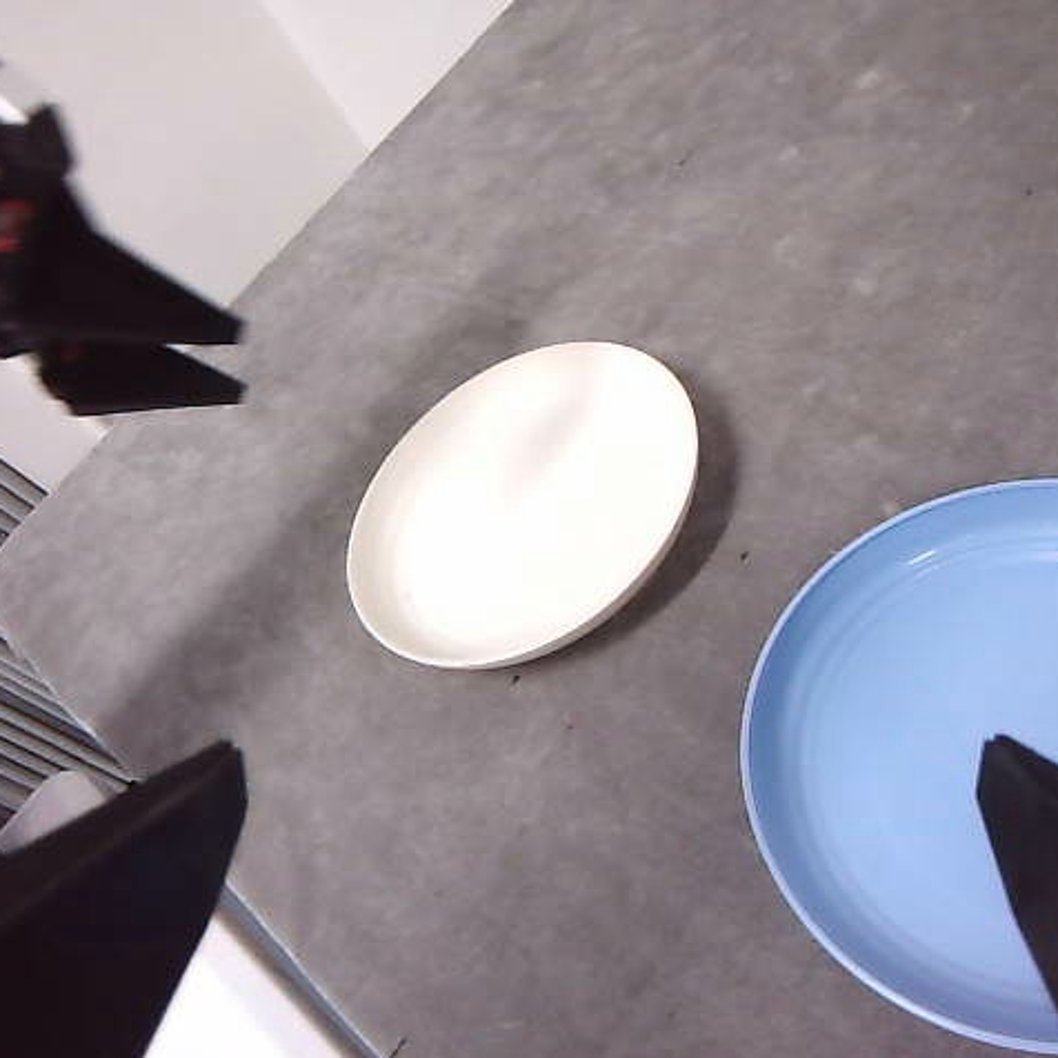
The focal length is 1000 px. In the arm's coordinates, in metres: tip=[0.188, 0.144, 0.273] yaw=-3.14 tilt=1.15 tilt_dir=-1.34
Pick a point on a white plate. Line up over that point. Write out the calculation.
White plate: at (527, 505)
Spot straight below the gripper: below the picture
Error right in the picture ≈ -0.163 m
Error up in the picture ≈ 0.299 m
Picture right, in the arm's axes = (cos(yaw), sin(yaw)) = (cos(-3.14), sin(-3.14)) = (-1.000, -0.002)
Picture up, in the arm's axes = (-sin(yaw), cos(yaw)) = (0.002, -1.000)
Move = error right · picture right + error up · picture up = -0.163 · (-1.000, -0.002) + 0.299 · (0.002, -1.000) = (0.164, -0.299) m
Target = tip + move = (0.188, 0.144) + (0.164, -0.299) = (0.352, -0.155) m
Distance to move = √(0.164² + (-0.299)²) = 0.341 m
Lined up before the move (within 0.02 m)? 0.341 ≥ 0.02, so no
